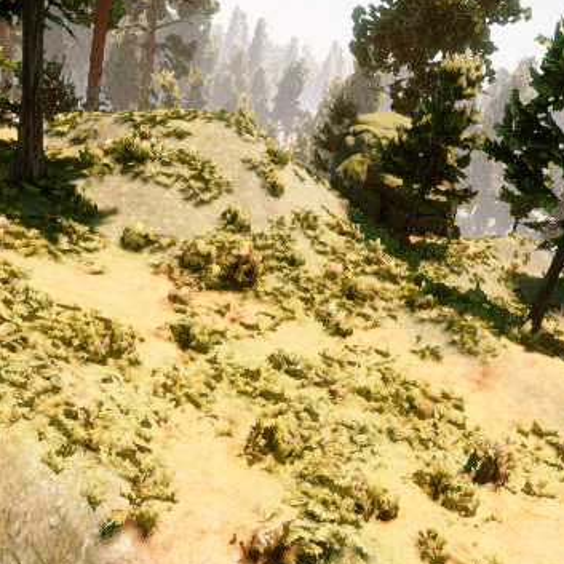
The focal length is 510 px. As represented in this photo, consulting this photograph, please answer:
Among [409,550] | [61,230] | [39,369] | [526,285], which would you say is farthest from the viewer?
[526,285]

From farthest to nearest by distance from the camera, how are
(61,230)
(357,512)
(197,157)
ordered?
1. (197,157)
2. (61,230)
3. (357,512)

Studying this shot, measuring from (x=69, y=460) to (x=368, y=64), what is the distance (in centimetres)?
3604

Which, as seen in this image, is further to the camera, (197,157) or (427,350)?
(197,157)

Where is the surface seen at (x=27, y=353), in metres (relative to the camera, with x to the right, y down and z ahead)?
(-2.86, 0.86, 6.32)

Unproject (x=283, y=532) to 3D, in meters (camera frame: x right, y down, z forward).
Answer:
(0.03, 2.24, 4.46)

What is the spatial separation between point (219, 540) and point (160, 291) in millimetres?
6293

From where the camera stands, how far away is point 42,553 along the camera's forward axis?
165 inches

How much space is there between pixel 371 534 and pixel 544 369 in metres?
5.85

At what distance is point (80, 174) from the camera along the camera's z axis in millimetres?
12309

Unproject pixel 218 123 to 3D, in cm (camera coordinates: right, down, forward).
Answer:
(-161, -423, 1460)

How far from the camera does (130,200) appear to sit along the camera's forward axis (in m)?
12.1

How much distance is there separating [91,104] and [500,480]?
33.2 meters

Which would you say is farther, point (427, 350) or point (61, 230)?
point (61, 230)

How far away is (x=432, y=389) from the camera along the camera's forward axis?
8802 mm

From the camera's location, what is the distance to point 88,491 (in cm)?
444

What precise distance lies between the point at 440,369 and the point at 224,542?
6.30m

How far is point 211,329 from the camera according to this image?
8720mm

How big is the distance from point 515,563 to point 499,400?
3.92 meters

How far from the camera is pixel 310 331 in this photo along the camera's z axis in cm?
986

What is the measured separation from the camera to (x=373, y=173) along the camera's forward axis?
1938 centimetres

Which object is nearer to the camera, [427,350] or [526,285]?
[427,350]

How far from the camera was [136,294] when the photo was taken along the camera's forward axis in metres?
9.70
